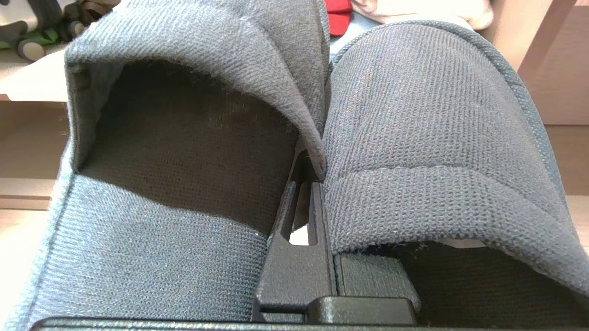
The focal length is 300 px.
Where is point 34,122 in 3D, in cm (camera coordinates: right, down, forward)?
(-107.0, -19.3, 120.5)

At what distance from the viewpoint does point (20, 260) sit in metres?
0.85

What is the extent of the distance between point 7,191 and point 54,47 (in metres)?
0.51

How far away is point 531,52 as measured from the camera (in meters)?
0.55

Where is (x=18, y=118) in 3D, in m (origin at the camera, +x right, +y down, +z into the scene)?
(-1.095, -0.200, 1.161)

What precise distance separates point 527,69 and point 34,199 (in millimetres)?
1374

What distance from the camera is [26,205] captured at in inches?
38.15

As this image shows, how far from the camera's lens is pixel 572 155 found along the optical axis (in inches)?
44.09

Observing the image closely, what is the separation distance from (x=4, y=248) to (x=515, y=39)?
55.59 inches

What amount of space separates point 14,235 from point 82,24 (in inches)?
26.41

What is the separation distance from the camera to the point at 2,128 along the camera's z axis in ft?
3.71

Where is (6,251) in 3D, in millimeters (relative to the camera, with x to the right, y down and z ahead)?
(-851, 239, 868)

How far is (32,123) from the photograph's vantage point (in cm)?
119.7

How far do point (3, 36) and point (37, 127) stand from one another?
0.55 m

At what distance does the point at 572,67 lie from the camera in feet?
3.55

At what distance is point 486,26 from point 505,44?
3.76 inches

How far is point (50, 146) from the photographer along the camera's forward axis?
1.10 m

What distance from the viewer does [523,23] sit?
561 mm
